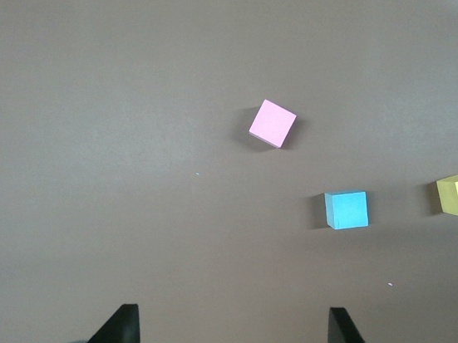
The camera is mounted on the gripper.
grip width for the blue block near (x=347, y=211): 0.07 metres
